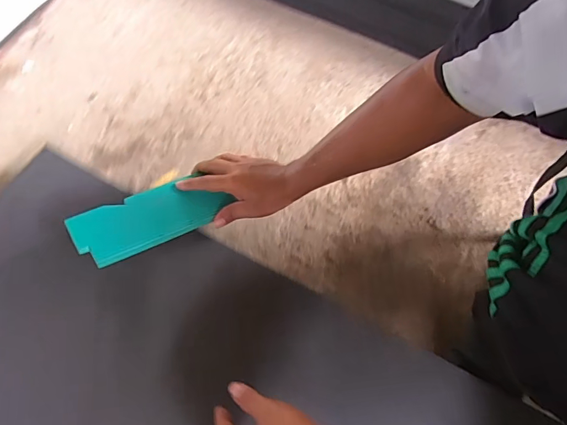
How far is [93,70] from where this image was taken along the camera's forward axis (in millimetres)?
804

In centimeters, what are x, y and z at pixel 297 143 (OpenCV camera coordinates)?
(2.5, -12.6, 76.9)

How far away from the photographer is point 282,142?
2.539ft

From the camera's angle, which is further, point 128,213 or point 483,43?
point 128,213

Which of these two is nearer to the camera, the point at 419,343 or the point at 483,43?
the point at 483,43

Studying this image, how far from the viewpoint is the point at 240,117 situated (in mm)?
795

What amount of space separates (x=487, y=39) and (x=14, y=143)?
0.749 metres

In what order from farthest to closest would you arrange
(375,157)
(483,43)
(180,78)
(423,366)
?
(180,78) → (423,366) → (375,157) → (483,43)

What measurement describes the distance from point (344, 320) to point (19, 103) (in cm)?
70.7

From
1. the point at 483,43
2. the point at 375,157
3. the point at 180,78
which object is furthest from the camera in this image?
the point at 180,78

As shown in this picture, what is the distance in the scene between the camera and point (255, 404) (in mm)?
446

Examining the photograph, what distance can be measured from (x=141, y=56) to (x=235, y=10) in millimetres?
219

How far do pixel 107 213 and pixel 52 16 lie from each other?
551 mm

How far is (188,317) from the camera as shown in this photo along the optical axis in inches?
24.37

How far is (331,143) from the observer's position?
559 millimetres

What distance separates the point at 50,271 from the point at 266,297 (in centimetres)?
31.0

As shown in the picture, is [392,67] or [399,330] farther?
[392,67]

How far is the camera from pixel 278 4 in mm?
897

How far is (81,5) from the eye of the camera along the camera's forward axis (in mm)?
872

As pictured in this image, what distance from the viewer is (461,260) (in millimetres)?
697

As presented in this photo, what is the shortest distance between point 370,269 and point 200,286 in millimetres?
273

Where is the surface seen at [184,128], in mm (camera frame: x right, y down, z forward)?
(-185, -156, 782)

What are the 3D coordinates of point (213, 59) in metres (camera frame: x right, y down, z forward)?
(-0.141, -0.309, 0.850)
